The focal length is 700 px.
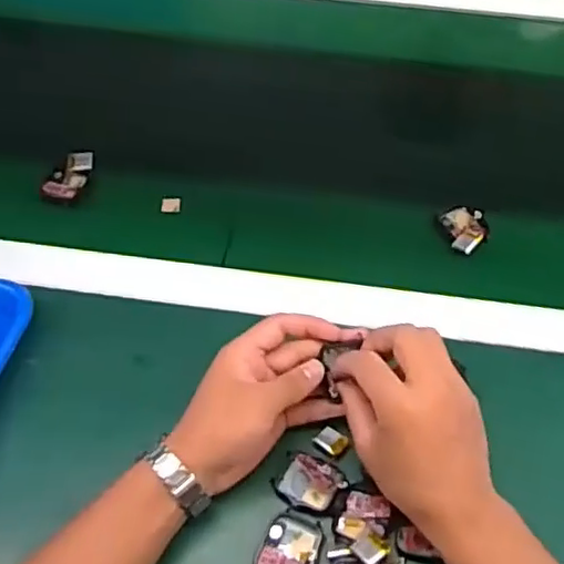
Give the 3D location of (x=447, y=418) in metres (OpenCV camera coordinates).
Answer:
(0.098, 0.081, 0.409)

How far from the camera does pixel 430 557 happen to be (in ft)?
1.470

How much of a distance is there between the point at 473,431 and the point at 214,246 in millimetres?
290

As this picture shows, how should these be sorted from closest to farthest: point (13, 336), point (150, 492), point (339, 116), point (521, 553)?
point (521, 553), point (150, 492), point (13, 336), point (339, 116)

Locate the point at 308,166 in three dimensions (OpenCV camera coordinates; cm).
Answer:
(3.4, -14.3, 88.7)

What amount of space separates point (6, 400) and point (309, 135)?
0.488 m

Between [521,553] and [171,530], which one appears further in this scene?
[171,530]

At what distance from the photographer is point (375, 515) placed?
46.4 centimetres

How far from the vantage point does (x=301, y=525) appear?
465 mm

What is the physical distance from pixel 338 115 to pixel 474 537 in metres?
0.591

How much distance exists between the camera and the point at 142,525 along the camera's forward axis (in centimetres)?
42.8

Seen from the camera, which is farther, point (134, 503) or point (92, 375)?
point (92, 375)

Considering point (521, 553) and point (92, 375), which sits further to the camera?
point (92, 375)

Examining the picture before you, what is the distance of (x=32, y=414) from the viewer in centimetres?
53.5

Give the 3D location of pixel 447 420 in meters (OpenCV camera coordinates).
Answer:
(0.098, 0.082, 0.409)

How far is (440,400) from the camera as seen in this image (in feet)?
1.342

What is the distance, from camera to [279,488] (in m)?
0.480

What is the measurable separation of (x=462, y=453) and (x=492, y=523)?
1.73 inches

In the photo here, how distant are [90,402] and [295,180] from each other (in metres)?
0.433

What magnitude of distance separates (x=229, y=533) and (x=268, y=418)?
8.3 cm

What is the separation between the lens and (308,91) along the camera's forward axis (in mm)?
844

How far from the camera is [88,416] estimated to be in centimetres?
55.1

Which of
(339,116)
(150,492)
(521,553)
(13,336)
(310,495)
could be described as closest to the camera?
(521,553)
